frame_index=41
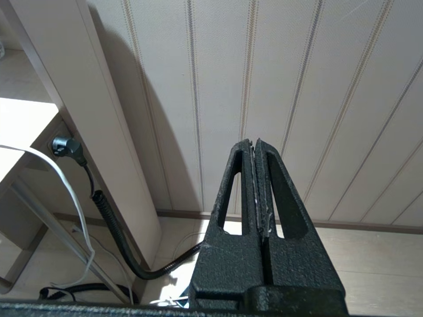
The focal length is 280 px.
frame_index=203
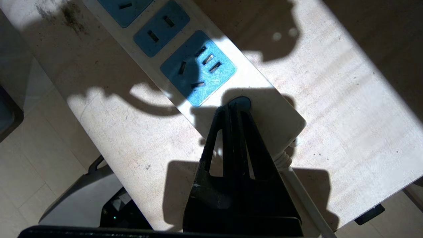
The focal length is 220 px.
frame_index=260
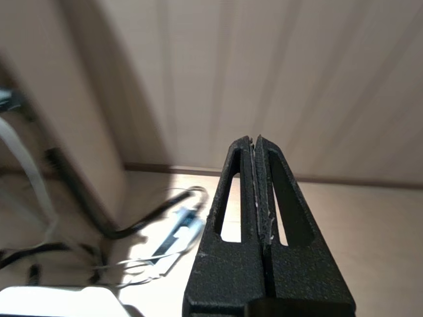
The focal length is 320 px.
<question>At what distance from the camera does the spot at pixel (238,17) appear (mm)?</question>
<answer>585 millimeters</answer>
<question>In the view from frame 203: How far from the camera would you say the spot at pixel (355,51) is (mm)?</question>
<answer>151 millimeters</answer>
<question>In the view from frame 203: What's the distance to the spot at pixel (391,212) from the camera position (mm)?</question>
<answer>807 millimeters</answer>
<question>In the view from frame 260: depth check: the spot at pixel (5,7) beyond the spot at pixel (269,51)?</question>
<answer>Nope</answer>
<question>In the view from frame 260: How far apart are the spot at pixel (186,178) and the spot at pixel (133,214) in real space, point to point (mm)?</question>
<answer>227 millimeters</answer>
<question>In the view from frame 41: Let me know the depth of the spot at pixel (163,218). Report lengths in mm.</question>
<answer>1181 millimeters</answer>
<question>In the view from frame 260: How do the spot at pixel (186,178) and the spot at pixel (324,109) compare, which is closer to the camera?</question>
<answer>The spot at pixel (324,109)</answer>
